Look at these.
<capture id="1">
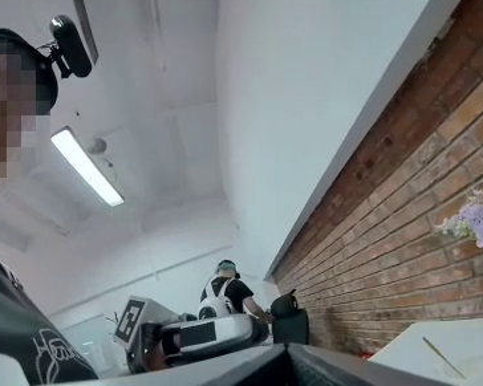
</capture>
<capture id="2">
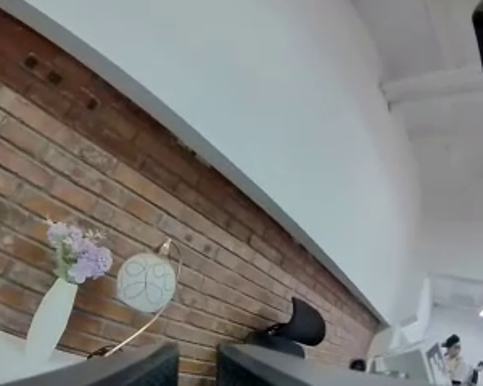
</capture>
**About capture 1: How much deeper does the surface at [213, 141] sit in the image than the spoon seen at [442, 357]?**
The front-to-back separation from the spoon seen at [442, 357] back to the surface at [213, 141] is 2.4 meters.

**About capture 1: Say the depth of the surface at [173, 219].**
The z-distance from the camera to the surface at [173, 219] is 3.4 meters.

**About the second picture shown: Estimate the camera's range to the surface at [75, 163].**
As far as I can tell, the surface at [75, 163] is 0.5 meters from the camera.

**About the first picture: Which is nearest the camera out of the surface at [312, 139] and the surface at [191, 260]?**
Of the surface at [312, 139] and the surface at [191, 260], the shallower in depth is the surface at [312, 139].

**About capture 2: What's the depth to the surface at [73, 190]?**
As far as I can tell, the surface at [73, 190] is 0.5 meters from the camera.

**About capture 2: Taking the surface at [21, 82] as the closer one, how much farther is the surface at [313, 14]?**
Relative to the camera, the surface at [313, 14] is deeper than the surface at [21, 82] by 0.6 meters.

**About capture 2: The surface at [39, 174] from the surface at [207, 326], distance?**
The surface at [207, 326] lies at a distance from the surface at [39, 174] of about 0.7 meters.

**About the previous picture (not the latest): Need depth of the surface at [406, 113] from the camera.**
The camera's distance to the surface at [406, 113] comes out to 0.5 meters.

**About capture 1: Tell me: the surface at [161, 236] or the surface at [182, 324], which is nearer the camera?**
Of the two, the surface at [161, 236] and the surface at [182, 324], the one nearest the camera is the surface at [182, 324].

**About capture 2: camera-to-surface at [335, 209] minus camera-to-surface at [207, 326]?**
Measured from the camera, the surface at [335, 209] sits behind the surface at [207, 326] by 0.3 meters.

